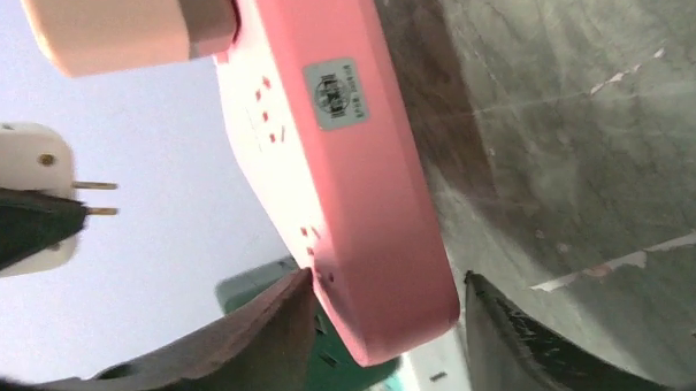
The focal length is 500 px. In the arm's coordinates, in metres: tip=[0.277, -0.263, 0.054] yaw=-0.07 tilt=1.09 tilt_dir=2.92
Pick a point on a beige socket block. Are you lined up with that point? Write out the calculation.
Beige socket block: at (128, 4)
Going straight down, the gripper lands at: (389, 278)
Gap right in the image ≈ -0.051 m
Gap up in the image ≈ 0.072 m
Image right, in the arm's axes = (cos(yaw), sin(yaw)) = (cos(-0.07), sin(-0.07)) = (0.998, -0.070)
Image up, in the arm's axes = (-sin(yaw), cos(yaw)) = (0.070, 0.998)
Move = gap right · image right + gap up · image up = -0.051 · (0.998, -0.070) + 0.072 · (0.070, 0.998) = (-0.046, 0.075) m
Target = tip + move = (0.277, -0.263) + (-0.046, 0.075) = (0.231, -0.188) m
Distance to move = √((-0.046)² + 0.075²) = 0.088 m
Lined up (within 0.02 m)? 0.088 ≥ 0.02, so no
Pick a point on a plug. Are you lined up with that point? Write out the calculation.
Plug: at (2, 154)
Going straight down, the gripper lands at: (389, 278)
Gap right in the image ≈ -0.126 m
Gap up in the image ≈ 0.000 m
Image right, in the arm's axes = (cos(yaw), sin(yaw)) = (cos(-0.07), sin(-0.07)) = (0.998, -0.070)
Image up, in the arm's axes = (-sin(yaw), cos(yaw)) = (0.070, 0.998)
Move = gap right · image right + gap up · image up = -0.126 · (0.998, -0.070) + 0.000 · (0.070, 0.998) = (-0.126, 0.009) m
Target = tip + move = (0.277, -0.263) + (-0.126, 0.009) = (0.151, -0.254) m
Distance to move = √((-0.126)² + 0.009²) = 0.126 m
Lined up (within 0.02 m)? 0.126 ≥ 0.02, so no
